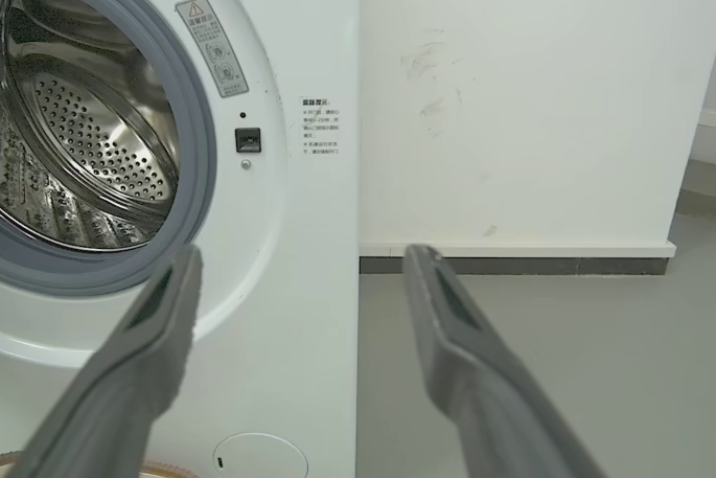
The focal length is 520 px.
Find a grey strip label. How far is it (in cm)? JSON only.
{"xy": [197, 13], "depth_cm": 41.6}
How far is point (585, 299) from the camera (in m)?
1.034
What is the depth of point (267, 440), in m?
0.598
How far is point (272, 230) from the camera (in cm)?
48.7
